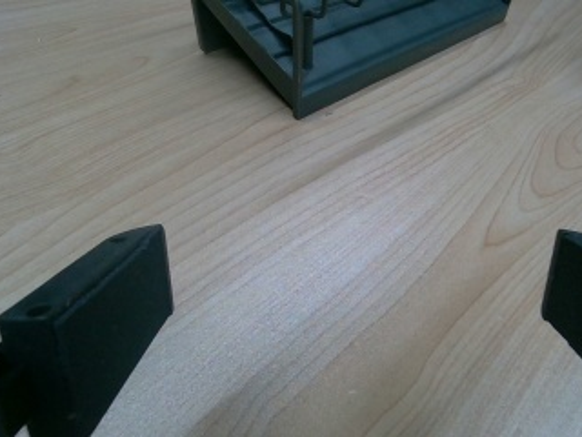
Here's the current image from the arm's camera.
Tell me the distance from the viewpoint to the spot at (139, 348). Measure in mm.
The spot at (139, 348) sits about 79 mm away.

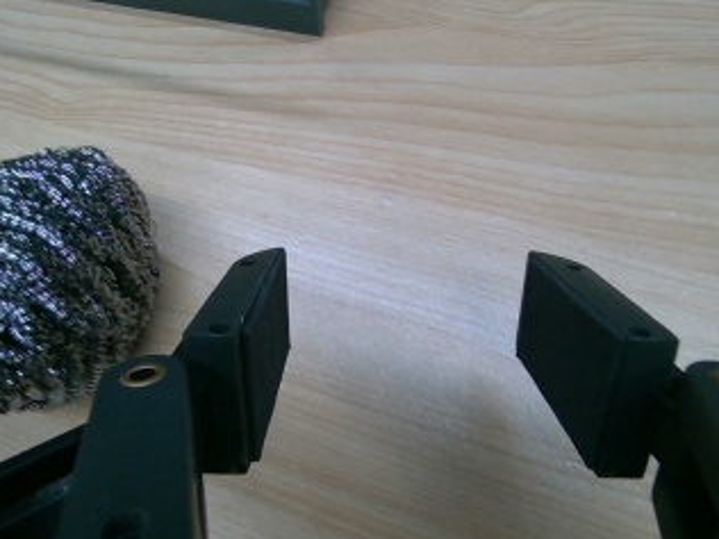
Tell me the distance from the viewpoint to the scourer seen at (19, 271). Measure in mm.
The scourer seen at (19, 271) sits about 95 mm away.

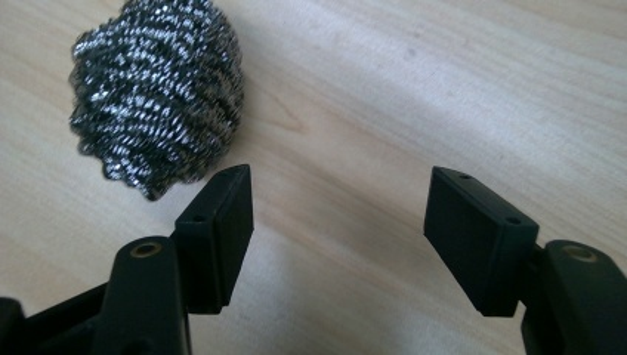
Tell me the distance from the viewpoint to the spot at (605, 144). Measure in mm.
The spot at (605, 144) sits about 122 mm away.

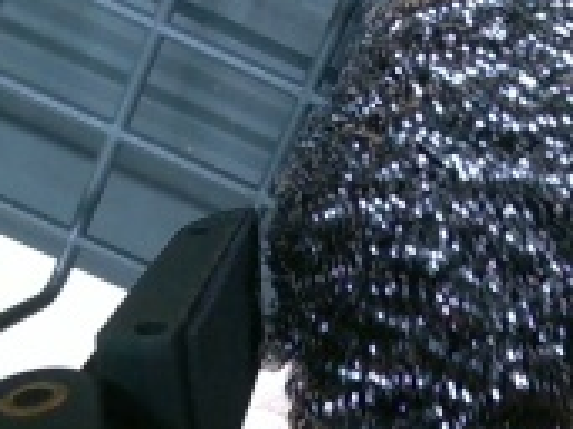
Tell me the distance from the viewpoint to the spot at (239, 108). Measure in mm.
The spot at (239, 108) sits about 144 mm away.

